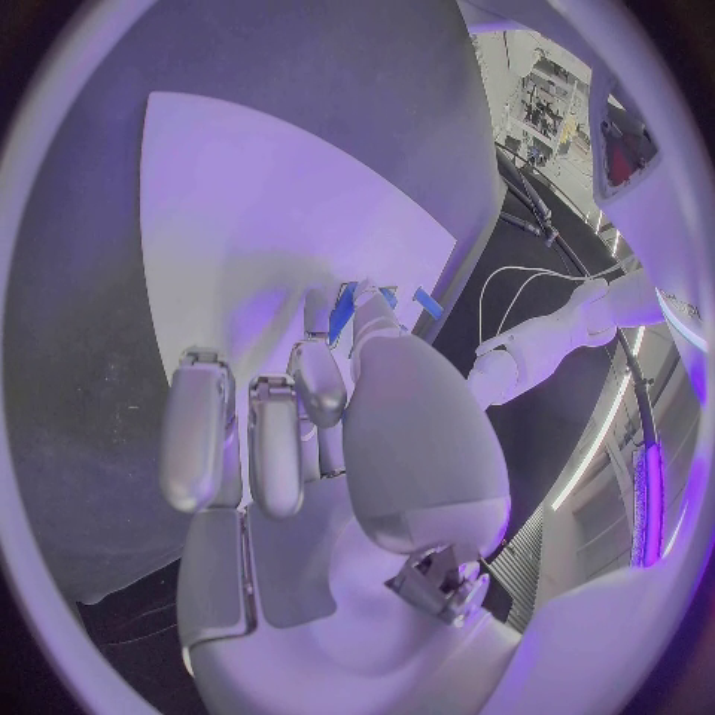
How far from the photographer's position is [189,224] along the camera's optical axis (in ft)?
0.200

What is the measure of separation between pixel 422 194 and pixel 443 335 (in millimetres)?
693

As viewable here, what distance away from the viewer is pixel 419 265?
24.5cm

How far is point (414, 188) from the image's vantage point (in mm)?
154

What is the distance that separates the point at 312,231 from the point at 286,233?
0.68 inches

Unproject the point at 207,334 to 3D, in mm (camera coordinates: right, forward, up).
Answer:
(-79, 95, 10)

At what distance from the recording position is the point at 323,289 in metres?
0.145

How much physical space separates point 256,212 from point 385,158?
0.313 feet

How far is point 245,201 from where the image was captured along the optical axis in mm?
74

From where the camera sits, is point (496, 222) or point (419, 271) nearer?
point (419, 271)

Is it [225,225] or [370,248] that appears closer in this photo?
[225,225]

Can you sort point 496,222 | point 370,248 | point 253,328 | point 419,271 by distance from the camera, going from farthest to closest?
point 496,222, point 419,271, point 370,248, point 253,328

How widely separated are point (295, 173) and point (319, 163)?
15 millimetres

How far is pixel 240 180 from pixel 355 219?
3.19 inches

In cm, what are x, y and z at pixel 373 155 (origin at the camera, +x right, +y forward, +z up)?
(1.5, 10.7, 10.6)

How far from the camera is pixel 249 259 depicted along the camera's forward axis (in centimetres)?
9.2

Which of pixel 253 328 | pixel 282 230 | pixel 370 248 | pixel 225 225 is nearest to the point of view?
pixel 225 225

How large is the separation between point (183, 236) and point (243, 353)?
0.238 ft

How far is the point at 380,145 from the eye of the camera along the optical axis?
0.346 ft

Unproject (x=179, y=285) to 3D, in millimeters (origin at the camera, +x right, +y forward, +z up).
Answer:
(-78, 70, 26)

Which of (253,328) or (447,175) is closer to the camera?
(253,328)

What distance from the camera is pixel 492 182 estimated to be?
11.70 inches

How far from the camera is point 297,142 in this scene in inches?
2.86
